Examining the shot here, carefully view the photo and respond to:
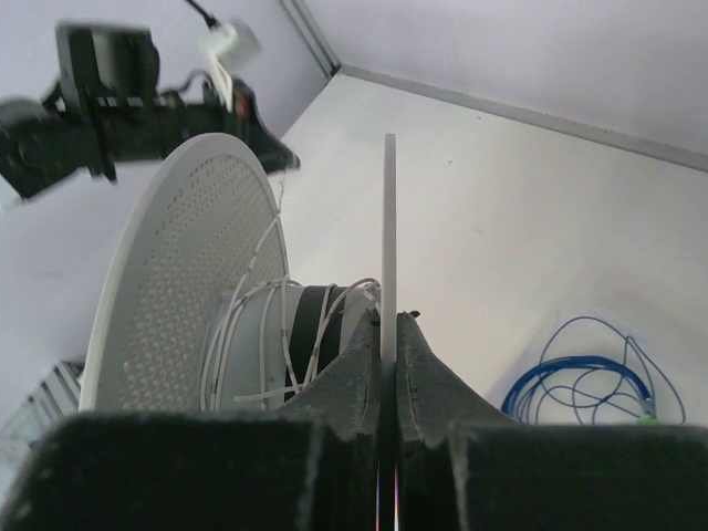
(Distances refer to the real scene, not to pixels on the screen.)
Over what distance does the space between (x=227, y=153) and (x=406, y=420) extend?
0.14 meters

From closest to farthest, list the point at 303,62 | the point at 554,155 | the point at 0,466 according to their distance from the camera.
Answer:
the point at 0,466 < the point at 554,155 < the point at 303,62

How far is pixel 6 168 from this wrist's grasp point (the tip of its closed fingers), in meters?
0.38

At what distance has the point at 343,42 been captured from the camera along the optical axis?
2.833 ft

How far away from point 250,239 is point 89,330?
0.79 metres

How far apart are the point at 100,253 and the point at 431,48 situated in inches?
24.61

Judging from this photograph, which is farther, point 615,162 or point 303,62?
point 303,62

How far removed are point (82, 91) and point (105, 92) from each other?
0.02 metres

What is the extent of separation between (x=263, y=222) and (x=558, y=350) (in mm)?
388

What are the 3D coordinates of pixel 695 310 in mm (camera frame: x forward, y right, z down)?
(442, 338, 44)

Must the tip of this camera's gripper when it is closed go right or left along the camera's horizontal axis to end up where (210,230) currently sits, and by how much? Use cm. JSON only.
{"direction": "left", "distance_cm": 6.1}

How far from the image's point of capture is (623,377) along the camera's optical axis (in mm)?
442

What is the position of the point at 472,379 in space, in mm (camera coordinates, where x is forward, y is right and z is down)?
(515, 131, 126)

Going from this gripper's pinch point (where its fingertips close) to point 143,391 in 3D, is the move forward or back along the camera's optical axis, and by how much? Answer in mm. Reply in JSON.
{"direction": "back", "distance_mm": 19}

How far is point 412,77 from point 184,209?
73.0 centimetres

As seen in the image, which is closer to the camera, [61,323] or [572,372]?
[572,372]

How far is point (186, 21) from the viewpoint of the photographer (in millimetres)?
757

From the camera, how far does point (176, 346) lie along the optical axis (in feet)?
0.49

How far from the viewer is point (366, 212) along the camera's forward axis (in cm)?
70.4

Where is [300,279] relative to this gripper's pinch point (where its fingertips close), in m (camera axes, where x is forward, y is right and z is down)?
(0.552, -0.087, 0.003)

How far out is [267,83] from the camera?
2.909 feet

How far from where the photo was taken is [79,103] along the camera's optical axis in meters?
0.41

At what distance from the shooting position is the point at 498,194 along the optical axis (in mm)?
615

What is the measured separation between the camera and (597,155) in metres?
0.57

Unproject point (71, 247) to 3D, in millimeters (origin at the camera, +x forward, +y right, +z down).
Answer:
(786, -443, -29)

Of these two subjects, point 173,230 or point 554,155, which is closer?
point 173,230

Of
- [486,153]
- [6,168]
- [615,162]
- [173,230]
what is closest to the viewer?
[173,230]
